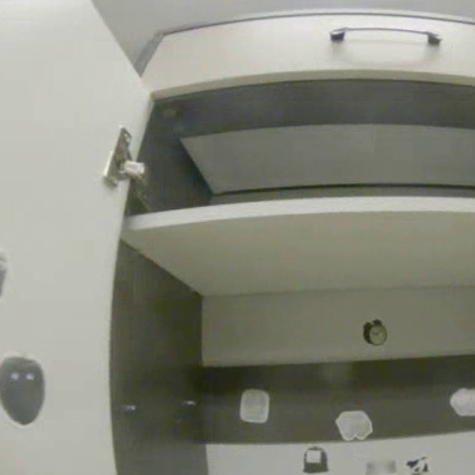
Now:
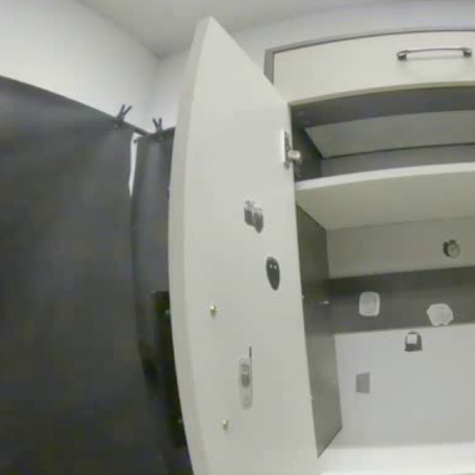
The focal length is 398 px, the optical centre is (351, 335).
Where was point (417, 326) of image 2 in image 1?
[321, 439]
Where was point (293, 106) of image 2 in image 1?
[160, 98]
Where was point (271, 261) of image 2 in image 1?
[15, 366]
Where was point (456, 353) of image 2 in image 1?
out of view
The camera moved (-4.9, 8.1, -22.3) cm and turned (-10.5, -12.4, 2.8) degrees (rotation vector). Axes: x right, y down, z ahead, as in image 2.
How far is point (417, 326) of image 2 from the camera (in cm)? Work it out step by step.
In image 1: (321, 439)
Lens distortion: too large to triangulate
Estimated depth ≈ 75.2 cm
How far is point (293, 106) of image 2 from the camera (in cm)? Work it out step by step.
In image 1: (160, 98)
Lens distortion: too large to triangulate
Estimated depth ≈ 50.2 cm
